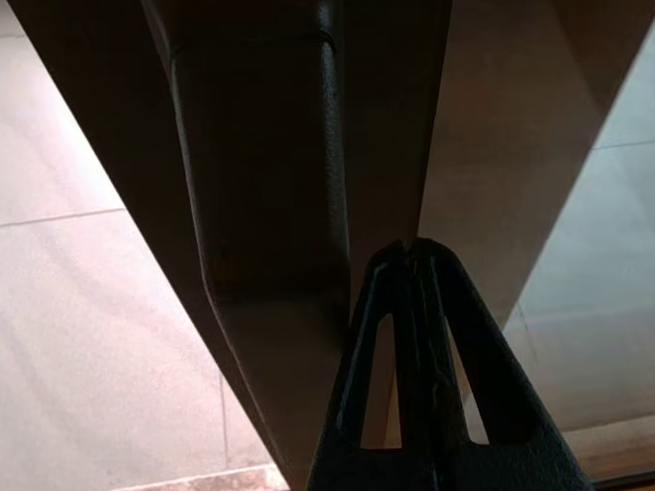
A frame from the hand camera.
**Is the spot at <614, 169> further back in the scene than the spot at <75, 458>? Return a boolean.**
true

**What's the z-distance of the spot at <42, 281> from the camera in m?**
1.35 metres.

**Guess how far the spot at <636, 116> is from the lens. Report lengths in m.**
Estimated at 1.55 metres.

